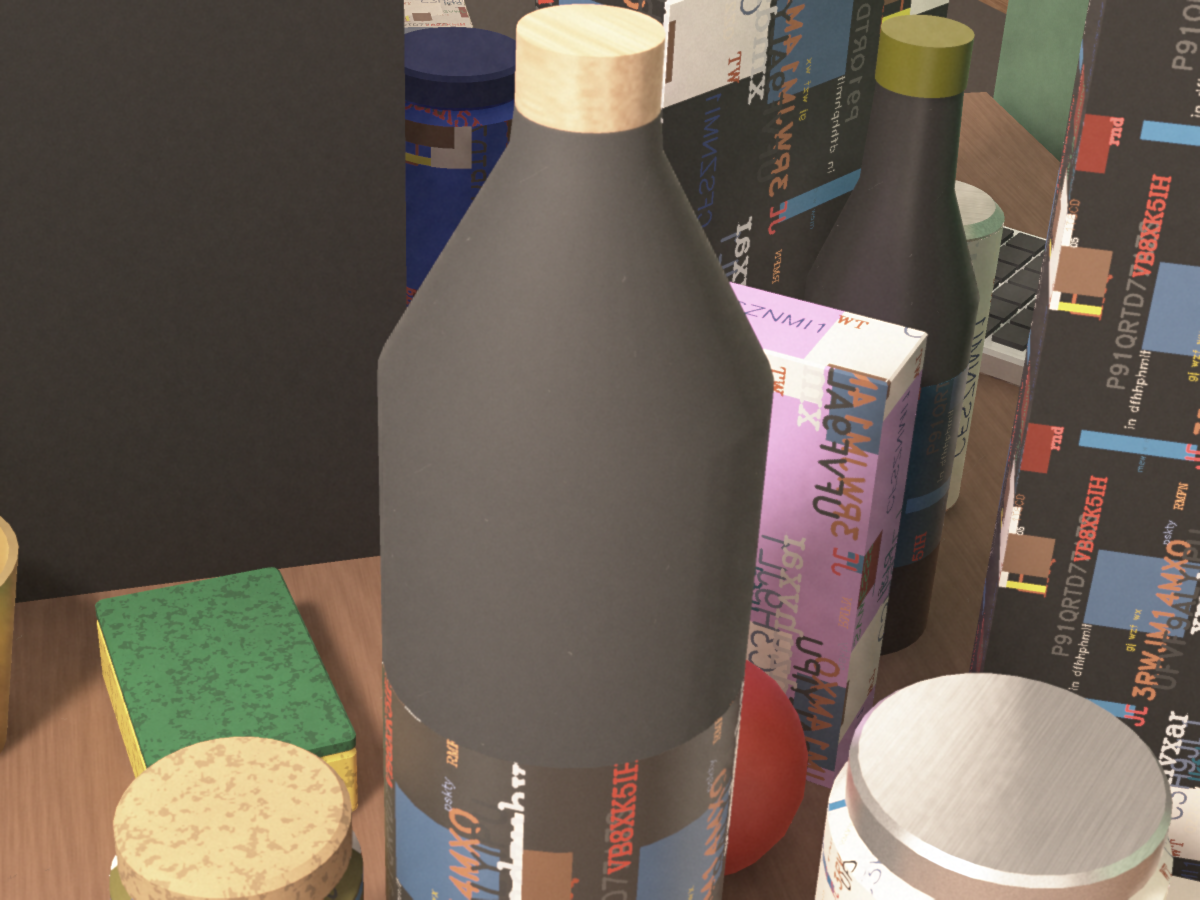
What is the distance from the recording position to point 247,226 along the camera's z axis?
0.69m

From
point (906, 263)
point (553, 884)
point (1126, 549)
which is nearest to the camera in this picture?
point (553, 884)

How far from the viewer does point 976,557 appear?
2.623 feet

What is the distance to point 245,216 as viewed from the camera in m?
0.69

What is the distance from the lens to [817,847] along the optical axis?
2.142 feet

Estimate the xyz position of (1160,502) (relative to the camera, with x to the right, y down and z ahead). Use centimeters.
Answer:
(16.2, 1.5, 57.8)

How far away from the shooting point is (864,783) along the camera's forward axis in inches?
19.22

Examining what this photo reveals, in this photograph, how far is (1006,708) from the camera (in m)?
0.52

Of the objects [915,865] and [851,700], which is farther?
[851,700]

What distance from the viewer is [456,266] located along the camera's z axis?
41.8 centimetres

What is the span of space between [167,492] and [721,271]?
0.37 m

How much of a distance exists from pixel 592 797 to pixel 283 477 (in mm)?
328

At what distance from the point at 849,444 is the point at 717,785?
0.16 metres

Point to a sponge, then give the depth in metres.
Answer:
(220, 671), 0.664 metres

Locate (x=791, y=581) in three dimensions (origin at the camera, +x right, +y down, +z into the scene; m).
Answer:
(0.062, 0.042, 0.643)

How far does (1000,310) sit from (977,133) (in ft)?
0.85

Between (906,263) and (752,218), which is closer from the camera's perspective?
(906,263)

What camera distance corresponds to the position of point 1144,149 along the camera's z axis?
525 millimetres
